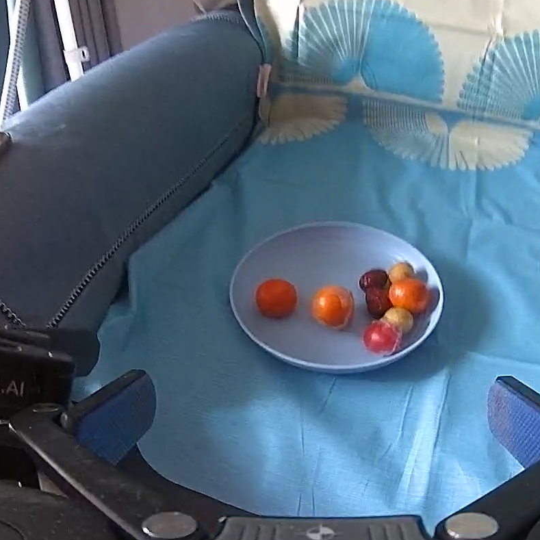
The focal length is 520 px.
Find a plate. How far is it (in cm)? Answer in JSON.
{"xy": [317, 254], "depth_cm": 53.2}
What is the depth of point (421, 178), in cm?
67.2
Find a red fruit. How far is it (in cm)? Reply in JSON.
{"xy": [382, 337], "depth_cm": 42.7}
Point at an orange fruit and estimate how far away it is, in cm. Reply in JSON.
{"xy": [276, 297], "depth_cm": 46.3}
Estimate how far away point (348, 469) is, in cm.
35.3
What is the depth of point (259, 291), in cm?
46.8
